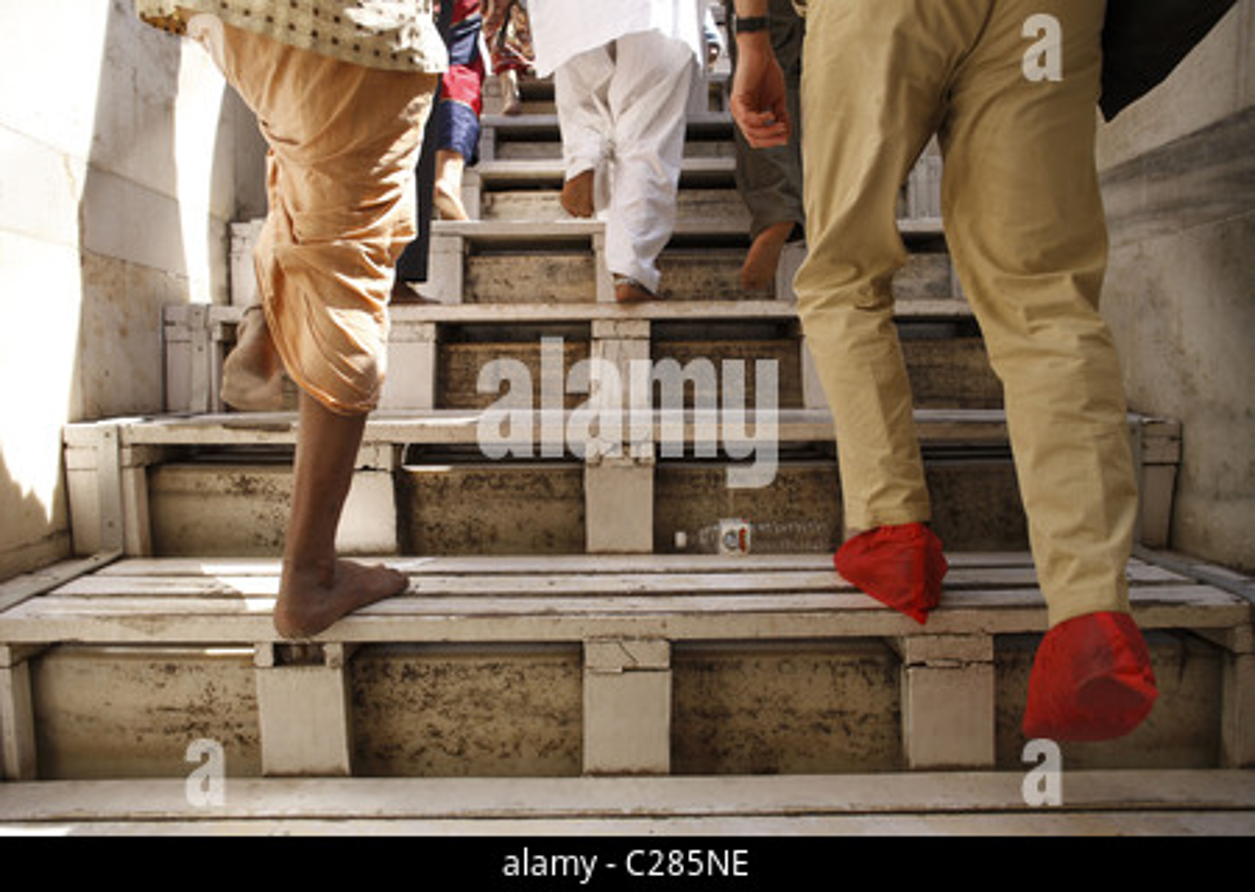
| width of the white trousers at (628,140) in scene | 0.32 metres |
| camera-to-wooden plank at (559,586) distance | 1.61 metres |
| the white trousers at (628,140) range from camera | 2.36 metres |
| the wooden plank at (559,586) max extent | 2.09 metres |
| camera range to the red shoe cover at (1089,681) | 1.19 metres |
